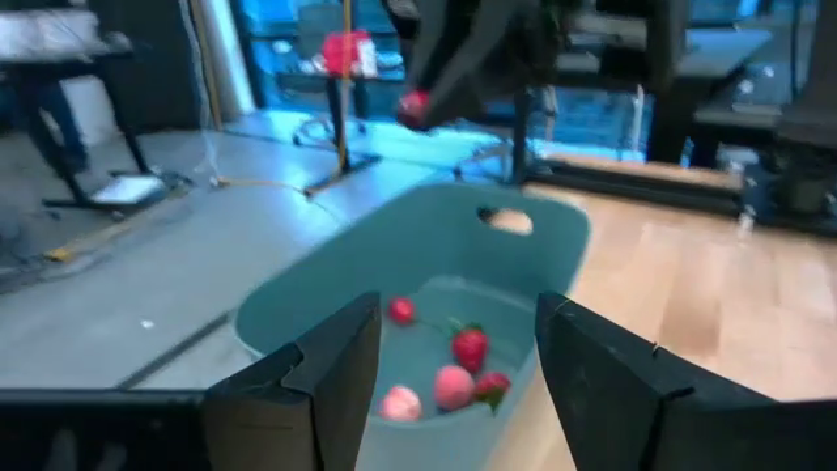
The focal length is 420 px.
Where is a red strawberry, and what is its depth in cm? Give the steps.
Location: (468, 346)
Endpoints: (457, 332), (484, 360)
Size in pixels = sqrt((484 - 457)**2 + (360 - 332)**2) = 39 px
True size ~ 3.4 cm
Depth = focal length * true size / size in pixels = 420 * 3.4 / 39 = 36.6 cm
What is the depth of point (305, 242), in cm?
251.2
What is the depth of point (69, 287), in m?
2.269
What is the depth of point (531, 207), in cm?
40.7
